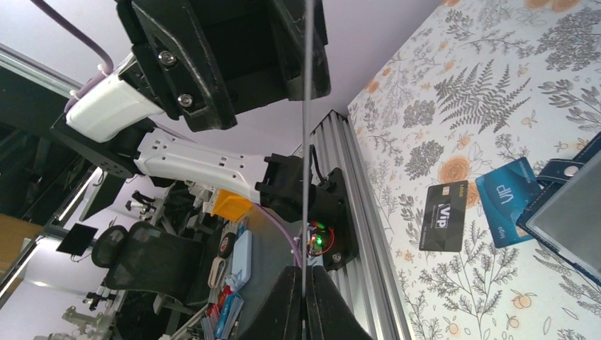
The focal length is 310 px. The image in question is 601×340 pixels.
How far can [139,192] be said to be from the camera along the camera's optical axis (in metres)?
3.78

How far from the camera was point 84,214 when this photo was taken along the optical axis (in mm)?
920

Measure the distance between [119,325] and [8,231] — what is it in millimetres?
1665

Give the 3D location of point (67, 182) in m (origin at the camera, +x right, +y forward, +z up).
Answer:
(-2.970, 3.818, -0.122)

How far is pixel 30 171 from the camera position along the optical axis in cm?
367.9

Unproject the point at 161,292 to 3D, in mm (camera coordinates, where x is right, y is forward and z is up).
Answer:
(-958, 2067, -817)

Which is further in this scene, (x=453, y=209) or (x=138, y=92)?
(x=453, y=209)

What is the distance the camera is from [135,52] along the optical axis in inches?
5.88

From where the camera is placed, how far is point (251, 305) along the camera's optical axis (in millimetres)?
640

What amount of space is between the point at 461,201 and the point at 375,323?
17.6 cm

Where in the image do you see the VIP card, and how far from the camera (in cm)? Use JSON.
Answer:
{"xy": [445, 217], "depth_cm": 35.3}

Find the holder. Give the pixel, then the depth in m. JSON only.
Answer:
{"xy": [567, 205], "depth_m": 0.236}

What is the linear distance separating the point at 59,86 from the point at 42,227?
3384 mm

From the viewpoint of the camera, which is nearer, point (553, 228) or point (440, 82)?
point (553, 228)

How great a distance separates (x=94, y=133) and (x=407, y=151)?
43.8cm

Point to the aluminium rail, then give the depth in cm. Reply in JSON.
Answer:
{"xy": [354, 190], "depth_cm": 52.7}

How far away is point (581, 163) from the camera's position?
0.24m

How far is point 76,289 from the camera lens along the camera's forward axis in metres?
3.13

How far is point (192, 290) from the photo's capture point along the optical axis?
2151mm

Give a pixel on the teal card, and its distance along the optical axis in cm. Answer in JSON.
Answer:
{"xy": [506, 202], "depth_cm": 30.2}

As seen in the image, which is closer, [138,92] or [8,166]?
[138,92]
